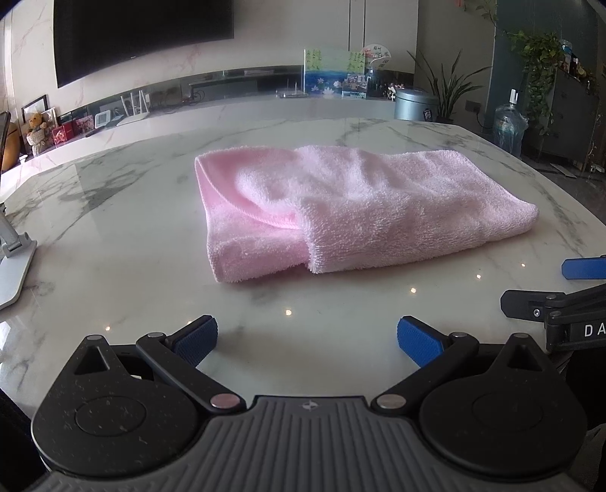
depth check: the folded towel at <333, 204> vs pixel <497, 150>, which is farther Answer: Pixel <497, 150> is farther.
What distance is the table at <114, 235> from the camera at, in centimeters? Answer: 22.9 cm, roughly.
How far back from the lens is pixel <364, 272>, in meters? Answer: It's 0.192 m away.
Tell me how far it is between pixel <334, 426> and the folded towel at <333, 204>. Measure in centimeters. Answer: About 14.4 cm.
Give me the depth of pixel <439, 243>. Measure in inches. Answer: 7.6 in from the camera.
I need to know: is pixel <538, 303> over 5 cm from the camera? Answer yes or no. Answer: Yes
